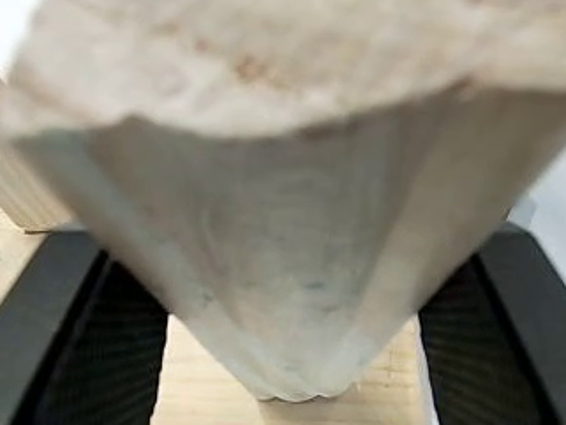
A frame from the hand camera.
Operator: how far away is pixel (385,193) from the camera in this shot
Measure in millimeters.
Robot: 51 millimeters
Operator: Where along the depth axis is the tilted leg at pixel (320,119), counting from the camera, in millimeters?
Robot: 41 millimeters
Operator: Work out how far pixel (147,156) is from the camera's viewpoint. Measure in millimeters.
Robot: 46 millimeters
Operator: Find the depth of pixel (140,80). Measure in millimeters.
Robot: 44 millimeters
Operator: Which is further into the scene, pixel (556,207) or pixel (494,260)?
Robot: pixel (556,207)
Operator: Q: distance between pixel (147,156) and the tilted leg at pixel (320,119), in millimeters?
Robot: 16 millimeters
